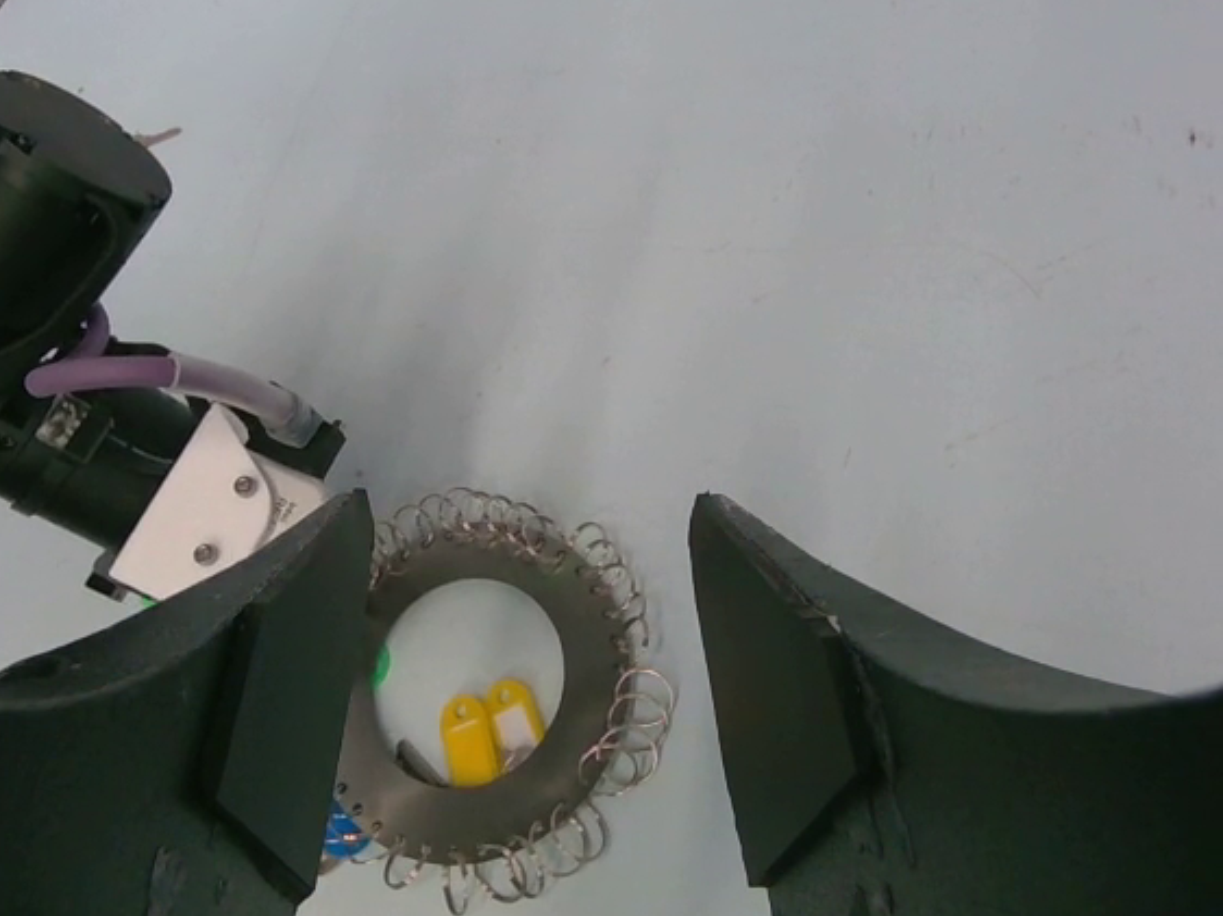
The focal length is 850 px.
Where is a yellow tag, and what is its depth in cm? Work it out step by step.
Pixel: (466, 727)
Edge pixels: (461, 697), (476, 783)
Apparent size = sqrt((476 - 461)^2 + (783 - 697)^2) = 87 px
True size ≈ 3.3 cm
Distance from the camera = focal length * true size / apparent size = 850 * 3.3 / 87 = 32.2 cm
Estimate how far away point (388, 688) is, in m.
0.36
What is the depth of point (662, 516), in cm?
36.0
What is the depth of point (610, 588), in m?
0.35
